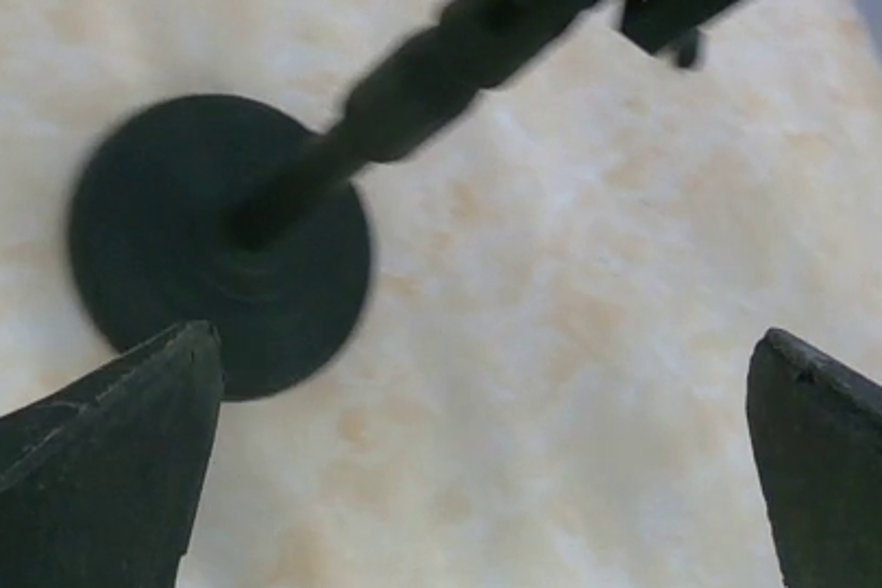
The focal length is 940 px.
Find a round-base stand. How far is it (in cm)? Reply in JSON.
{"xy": [192, 153], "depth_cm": 32.1}
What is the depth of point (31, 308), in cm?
29.0
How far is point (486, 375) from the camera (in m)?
0.384
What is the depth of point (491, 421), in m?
0.377
